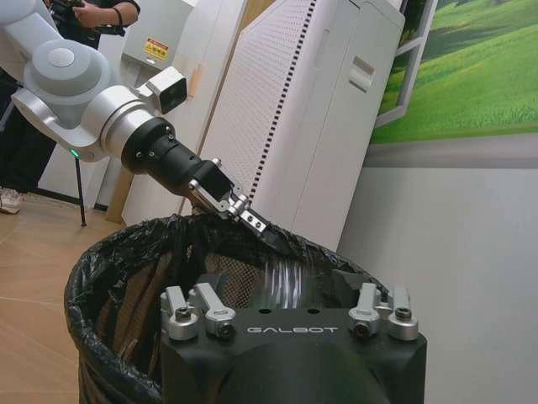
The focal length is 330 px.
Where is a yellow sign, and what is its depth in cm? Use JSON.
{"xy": [154, 48], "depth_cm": 292.7}
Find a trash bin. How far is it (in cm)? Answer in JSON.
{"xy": [118, 279], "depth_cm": 24.5}
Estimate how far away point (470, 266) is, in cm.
76.9
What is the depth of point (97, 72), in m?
0.34
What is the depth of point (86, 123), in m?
0.34
